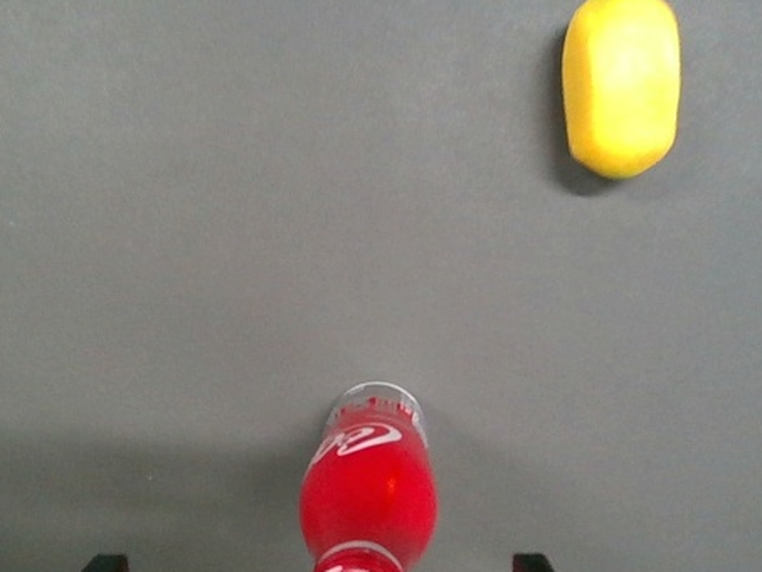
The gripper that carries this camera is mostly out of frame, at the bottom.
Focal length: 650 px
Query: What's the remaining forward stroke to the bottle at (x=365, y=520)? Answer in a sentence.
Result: For the fingertips to be even with the bottle at (x=365, y=520), the arm must advance 43 mm.
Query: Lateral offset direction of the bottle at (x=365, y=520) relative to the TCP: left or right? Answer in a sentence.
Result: The lateral correction needed for the bottle at (x=365, y=520) is to the right.
